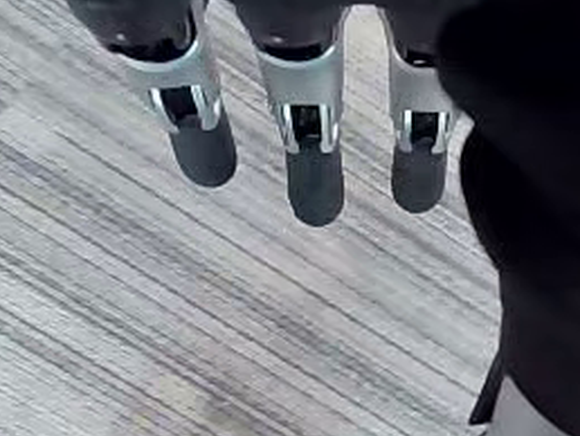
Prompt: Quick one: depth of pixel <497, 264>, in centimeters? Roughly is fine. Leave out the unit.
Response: 9

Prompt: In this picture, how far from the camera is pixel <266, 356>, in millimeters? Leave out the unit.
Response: 572

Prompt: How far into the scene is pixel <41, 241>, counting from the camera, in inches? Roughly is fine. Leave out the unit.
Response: 23

